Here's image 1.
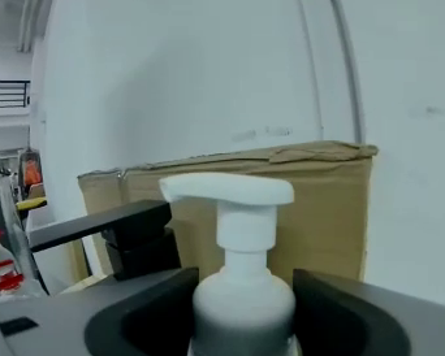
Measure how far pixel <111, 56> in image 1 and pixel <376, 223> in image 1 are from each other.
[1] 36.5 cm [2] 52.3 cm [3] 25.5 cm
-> [2]
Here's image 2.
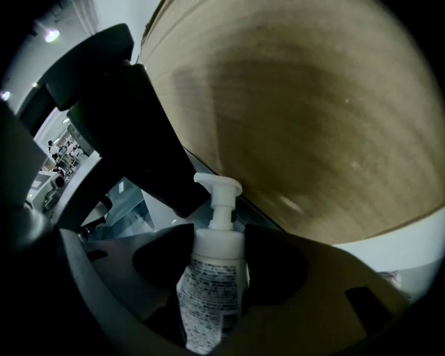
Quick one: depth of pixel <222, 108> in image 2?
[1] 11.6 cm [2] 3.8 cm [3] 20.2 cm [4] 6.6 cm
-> [4]
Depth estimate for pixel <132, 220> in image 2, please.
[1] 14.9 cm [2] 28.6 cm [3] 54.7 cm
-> [2]
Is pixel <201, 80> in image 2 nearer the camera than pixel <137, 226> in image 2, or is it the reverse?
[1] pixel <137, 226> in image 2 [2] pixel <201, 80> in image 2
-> [2]
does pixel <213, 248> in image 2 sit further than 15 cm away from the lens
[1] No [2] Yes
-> [1]
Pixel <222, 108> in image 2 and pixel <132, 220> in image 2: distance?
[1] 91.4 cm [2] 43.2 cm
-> [2]
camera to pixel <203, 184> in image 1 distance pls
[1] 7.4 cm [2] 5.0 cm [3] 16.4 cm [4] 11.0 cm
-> [1]
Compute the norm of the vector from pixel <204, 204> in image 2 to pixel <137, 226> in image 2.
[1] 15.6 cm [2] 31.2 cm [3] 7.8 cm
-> [2]
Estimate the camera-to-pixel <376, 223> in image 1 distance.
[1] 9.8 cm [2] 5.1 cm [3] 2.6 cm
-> [1]
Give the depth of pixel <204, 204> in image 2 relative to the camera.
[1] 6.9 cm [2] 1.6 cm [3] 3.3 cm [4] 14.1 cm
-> [4]
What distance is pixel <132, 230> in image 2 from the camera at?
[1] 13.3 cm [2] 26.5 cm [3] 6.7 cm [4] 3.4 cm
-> [2]
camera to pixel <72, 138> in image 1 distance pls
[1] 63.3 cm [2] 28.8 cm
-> [1]
